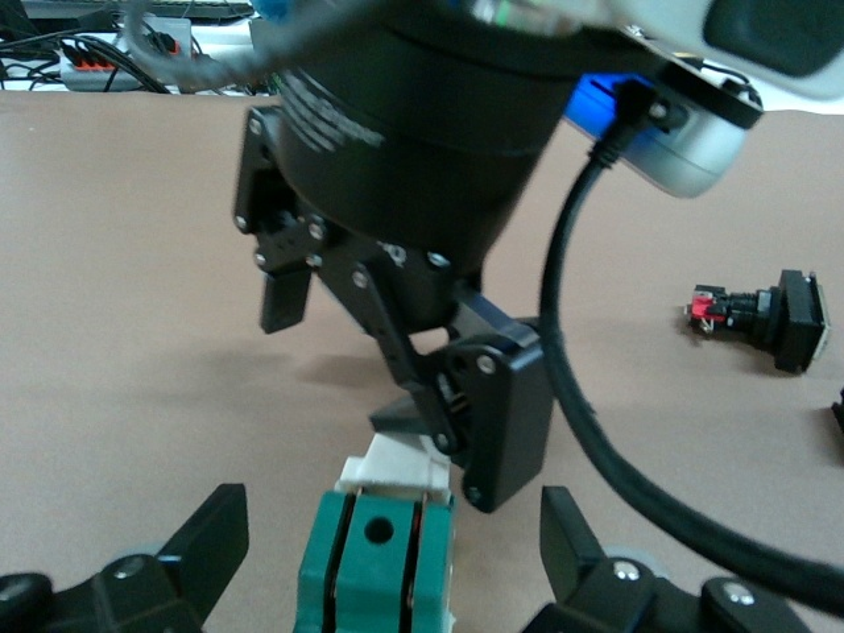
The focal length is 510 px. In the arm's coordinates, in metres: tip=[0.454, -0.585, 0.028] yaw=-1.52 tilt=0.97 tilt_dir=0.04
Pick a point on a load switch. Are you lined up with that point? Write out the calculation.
Load switch: pixel (380, 569)
Going straight down, the gripper lands at: (394, 515)
Offset right in the picture ≈ -0.003 m
Offset up in the picture ≈ -0.022 m
Picture right, in the arm's axes = (cos(yaw), sin(yaw)) = (cos(-1.52), sin(-1.52)) = (0.051, -0.999)
Picture up, in the arm's axes = (-sin(yaw), cos(yaw)) = (0.999, 0.051)
Move = offset right × picture right + offset up × picture up = -0.003 × (0.051, -0.999) + (-0.022) × (0.999, 0.051) = (-0.022, 0.002) m
Target = tip + move = (0.454, -0.585) + (-0.022, 0.002) = (0.432, -0.583) m
Length of the move = √((-0.022)² + 0.002²) = 0.022 m
Lined up (within 0.02 m)? 0.022 ≥ 0.02, so no
